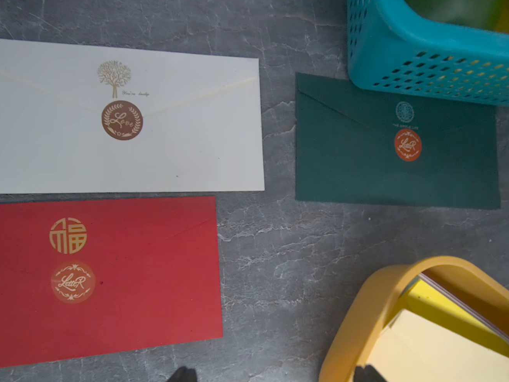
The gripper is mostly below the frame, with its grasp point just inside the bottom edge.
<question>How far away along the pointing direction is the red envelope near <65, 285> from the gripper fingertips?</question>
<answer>approx. 9.4 cm</answer>
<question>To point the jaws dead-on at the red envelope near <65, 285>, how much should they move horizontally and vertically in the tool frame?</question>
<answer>left: 15.6 cm / down: 3.5 cm</answer>
